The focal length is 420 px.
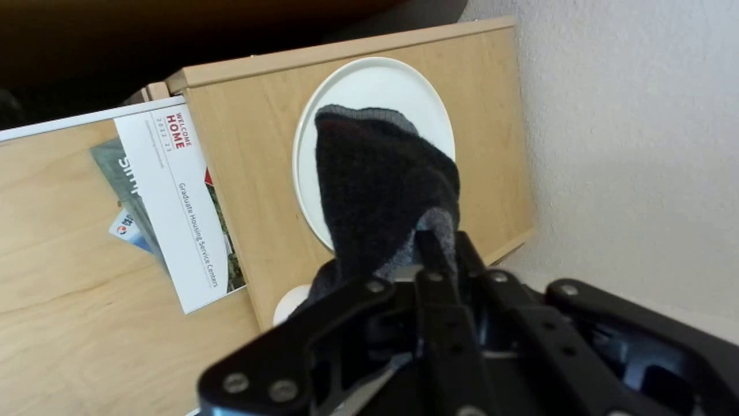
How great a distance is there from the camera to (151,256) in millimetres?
443

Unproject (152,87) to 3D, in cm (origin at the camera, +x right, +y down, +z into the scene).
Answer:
(-22.6, -12.8, 44.2)

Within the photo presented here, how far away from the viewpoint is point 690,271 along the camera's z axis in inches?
24.16

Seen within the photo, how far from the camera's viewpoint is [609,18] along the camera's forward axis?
0.577m

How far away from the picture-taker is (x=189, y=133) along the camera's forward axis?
43.6 centimetres

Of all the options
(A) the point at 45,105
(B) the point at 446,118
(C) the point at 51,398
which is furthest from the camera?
(A) the point at 45,105

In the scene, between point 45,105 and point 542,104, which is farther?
point 45,105

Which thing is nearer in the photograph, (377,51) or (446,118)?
(377,51)

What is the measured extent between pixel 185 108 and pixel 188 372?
29.2 centimetres

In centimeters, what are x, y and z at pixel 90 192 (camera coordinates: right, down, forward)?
(-26.8, -1.8, 40.6)

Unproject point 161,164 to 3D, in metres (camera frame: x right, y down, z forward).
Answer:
(-0.209, -0.046, 0.426)

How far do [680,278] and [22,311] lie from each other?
2.667 ft

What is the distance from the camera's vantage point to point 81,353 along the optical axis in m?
0.415

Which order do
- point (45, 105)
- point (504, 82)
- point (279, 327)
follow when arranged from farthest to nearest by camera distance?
point (45, 105) > point (504, 82) > point (279, 327)

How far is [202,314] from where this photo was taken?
0.482m

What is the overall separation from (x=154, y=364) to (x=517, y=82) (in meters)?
0.655

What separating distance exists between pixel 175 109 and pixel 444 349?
1.377ft

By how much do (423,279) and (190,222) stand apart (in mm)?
381

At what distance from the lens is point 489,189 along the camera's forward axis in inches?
27.20

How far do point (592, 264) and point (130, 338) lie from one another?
0.695 metres

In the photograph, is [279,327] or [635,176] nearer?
[279,327]

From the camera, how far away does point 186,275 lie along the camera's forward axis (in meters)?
0.454

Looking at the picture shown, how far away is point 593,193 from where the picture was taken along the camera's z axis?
682 millimetres
